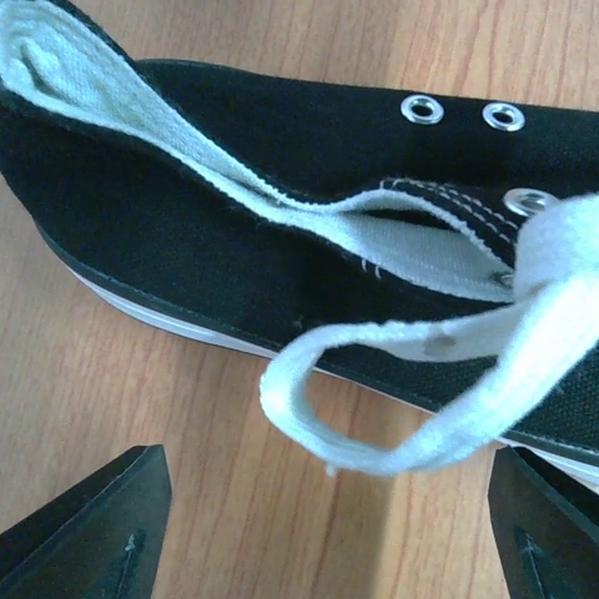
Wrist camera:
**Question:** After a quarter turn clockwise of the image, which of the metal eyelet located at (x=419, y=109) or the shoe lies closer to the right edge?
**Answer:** the metal eyelet

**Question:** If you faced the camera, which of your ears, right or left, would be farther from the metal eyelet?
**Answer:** right

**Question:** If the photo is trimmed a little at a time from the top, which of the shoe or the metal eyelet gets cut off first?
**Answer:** the metal eyelet

